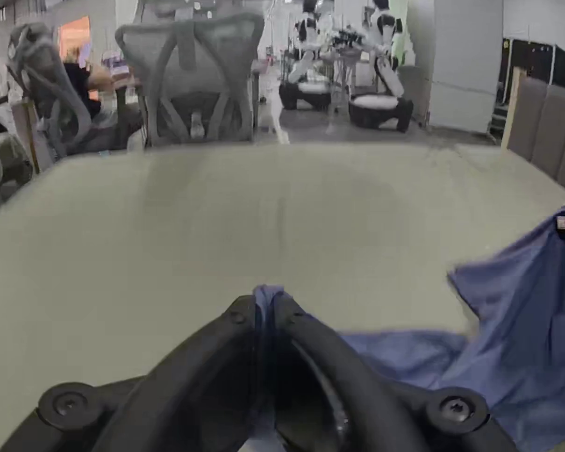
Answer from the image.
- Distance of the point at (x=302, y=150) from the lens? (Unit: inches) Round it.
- 33 inches.
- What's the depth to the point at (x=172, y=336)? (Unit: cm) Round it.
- 31 centimeters.
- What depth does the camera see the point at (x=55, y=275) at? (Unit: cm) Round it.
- 36 centimeters.
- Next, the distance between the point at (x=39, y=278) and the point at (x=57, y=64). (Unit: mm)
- 1074 millimeters.
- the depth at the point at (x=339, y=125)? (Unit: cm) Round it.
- 280 centimeters.
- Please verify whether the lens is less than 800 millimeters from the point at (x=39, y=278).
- Yes.
